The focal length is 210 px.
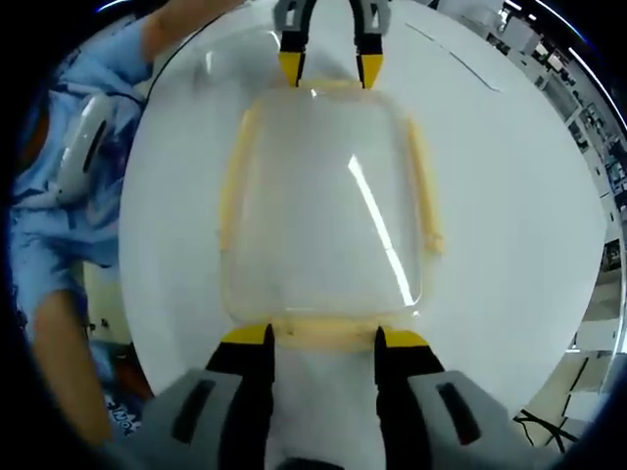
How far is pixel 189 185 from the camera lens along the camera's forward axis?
0.473 feet

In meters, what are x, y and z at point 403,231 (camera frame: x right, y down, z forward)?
(0.055, -0.004, 0.136)

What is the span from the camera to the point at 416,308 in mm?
124

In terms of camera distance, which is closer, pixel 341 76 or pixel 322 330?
pixel 322 330

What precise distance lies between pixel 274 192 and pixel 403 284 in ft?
0.36

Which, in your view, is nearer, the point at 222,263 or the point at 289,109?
the point at 222,263

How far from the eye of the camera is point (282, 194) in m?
0.14

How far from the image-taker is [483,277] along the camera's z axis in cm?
12.8

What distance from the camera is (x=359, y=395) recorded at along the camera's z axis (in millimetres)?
109

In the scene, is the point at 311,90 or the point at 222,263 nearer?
the point at 222,263

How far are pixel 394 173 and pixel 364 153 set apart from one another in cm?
2.8

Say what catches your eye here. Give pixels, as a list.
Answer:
- clear storage box (323, 215)

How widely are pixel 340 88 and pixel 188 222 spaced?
0.19 metres

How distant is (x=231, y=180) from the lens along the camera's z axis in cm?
14.5

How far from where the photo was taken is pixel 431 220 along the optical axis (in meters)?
0.14

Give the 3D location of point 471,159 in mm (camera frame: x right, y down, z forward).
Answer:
(145, -78, 154)

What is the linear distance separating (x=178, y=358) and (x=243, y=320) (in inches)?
2.93

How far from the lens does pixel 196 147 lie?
0.15m
